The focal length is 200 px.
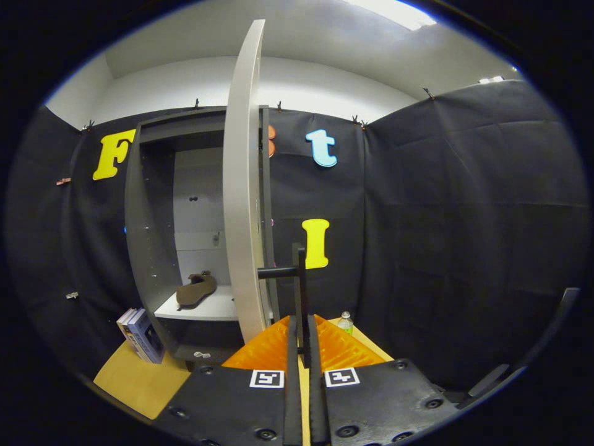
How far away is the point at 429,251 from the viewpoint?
0.775m

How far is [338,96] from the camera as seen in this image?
1.172m

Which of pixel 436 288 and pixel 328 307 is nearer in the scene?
pixel 436 288

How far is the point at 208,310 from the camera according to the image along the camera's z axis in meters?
0.438

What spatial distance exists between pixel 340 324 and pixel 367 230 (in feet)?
2.391

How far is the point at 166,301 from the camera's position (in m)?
0.461

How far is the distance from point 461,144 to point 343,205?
2.478 feet

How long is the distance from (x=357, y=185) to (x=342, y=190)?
4.53 inches

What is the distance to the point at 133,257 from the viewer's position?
1.130 feet

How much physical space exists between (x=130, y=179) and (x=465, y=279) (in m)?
1.156

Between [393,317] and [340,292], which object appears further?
[340,292]

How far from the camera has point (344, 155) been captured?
3.705 ft

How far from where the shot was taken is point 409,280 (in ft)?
2.887

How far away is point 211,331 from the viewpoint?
58.1 centimetres

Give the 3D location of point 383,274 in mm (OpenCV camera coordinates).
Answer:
(504, 343, 1074)

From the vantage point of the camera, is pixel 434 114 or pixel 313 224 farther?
pixel 313 224

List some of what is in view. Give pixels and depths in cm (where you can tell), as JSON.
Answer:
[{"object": "brown suede shoe", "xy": [197, 290], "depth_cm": 48.9}, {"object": "door handle", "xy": [300, 291]}, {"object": "pale grey cabinet door", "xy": [242, 186]}]

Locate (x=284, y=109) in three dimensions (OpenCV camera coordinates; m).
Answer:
(-0.074, -0.764, 1.021)
